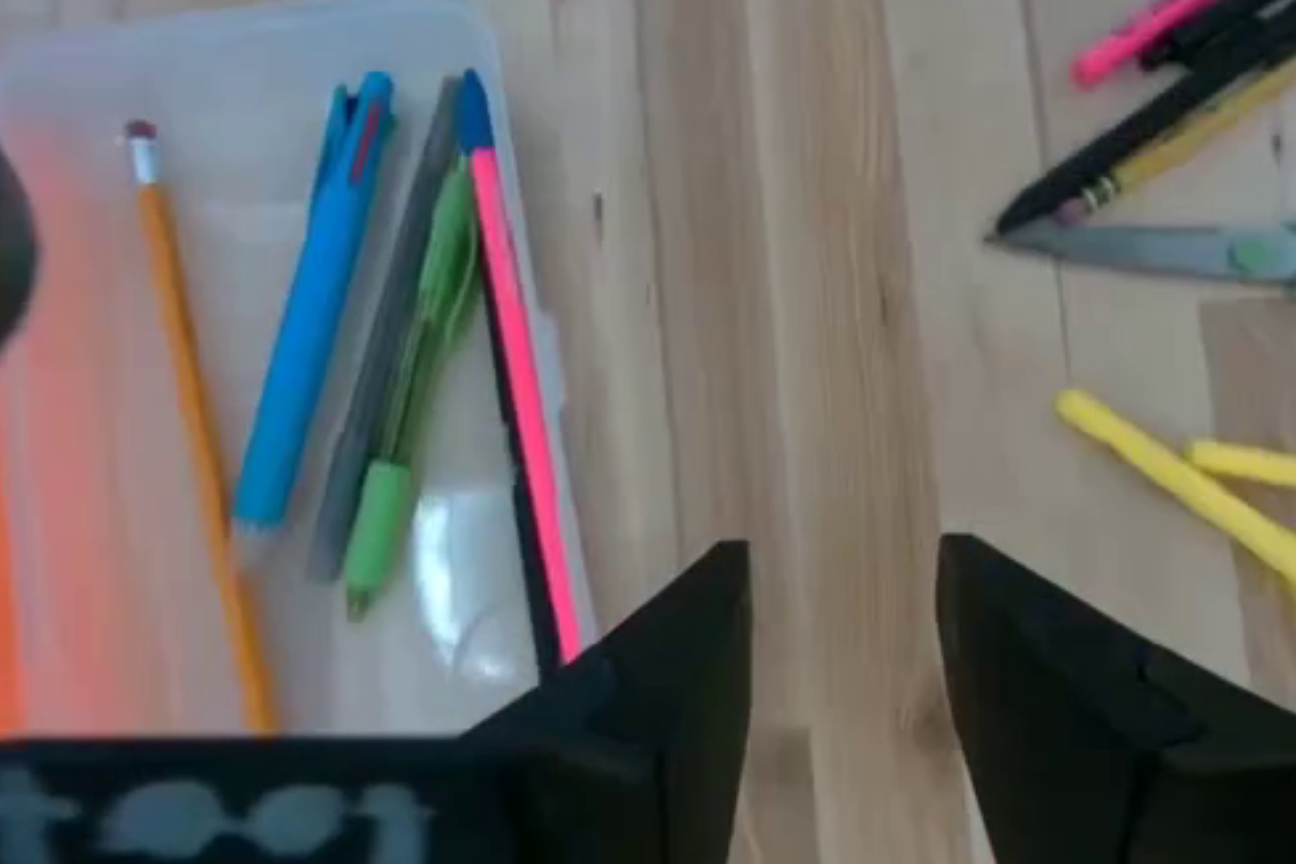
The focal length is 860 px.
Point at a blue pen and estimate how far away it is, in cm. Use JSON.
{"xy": [361, 115], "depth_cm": 24.5}
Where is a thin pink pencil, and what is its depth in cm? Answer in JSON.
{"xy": [473, 102], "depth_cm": 24.3}
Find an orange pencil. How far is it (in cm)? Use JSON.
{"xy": [139, 131], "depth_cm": 24.6}
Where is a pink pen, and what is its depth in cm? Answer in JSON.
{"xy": [1156, 27], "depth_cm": 26.5}
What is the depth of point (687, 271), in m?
0.26
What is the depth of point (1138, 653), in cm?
7.4
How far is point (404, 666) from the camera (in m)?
0.24
